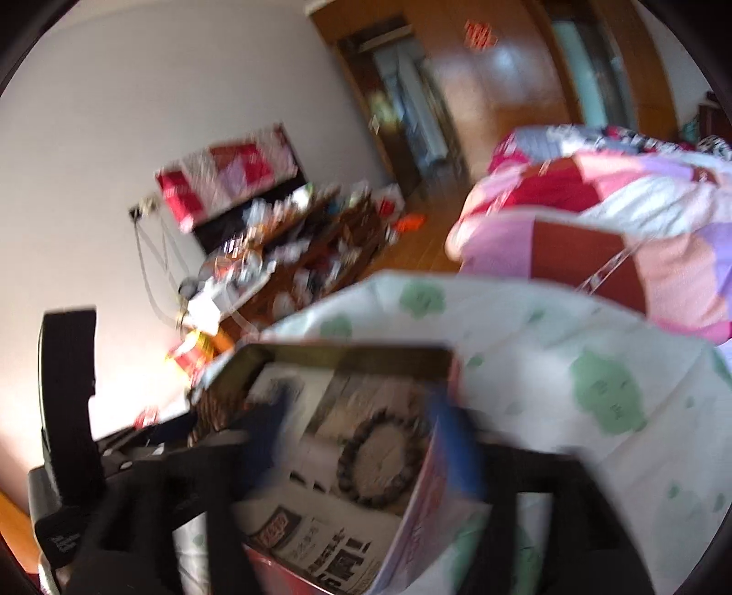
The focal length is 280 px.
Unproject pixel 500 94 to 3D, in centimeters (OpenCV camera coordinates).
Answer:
(133.9, -204.2, 175.8)

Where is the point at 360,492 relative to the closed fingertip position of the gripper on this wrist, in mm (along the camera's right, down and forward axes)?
(1, 73, 16)

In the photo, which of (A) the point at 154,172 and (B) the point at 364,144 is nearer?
(A) the point at 154,172

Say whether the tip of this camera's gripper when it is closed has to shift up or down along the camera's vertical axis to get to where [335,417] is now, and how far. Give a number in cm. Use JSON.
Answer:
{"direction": "down", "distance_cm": 4.3}

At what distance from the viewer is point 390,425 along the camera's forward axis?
0.179m

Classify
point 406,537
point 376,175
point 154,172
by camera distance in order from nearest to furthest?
point 406,537 < point 154,172 < point 376,175

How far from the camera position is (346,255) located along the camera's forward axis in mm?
1713

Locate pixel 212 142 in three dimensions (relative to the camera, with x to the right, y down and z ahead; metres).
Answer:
(-0.892, -1.049, 1.322)

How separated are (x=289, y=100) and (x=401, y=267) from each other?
1.664 metres

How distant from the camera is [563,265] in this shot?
11.85 inches

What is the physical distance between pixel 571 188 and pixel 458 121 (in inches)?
97.13

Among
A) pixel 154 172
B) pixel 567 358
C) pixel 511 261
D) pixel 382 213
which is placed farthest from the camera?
pixel 382 213

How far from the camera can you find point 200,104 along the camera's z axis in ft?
3.934

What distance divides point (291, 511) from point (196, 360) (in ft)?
4.021

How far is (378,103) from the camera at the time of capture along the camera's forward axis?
8.592ft

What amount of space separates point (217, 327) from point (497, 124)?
2.842m

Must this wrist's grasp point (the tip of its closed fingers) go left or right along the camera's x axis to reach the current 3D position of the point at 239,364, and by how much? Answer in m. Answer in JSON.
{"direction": "left", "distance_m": 0.114}

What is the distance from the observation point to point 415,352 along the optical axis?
177 mm

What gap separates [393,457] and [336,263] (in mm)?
1553

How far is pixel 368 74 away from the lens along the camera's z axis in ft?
8.009

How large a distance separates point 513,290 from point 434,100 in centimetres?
392.9

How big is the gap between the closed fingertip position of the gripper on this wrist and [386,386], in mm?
84

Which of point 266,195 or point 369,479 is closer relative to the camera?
point 369,479

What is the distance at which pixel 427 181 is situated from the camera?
11.059 feet

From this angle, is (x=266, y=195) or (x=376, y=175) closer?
(x=266, y=195)

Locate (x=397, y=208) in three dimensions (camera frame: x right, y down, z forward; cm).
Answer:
(40.5, -103.3, 263.3)

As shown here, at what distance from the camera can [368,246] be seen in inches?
73.42
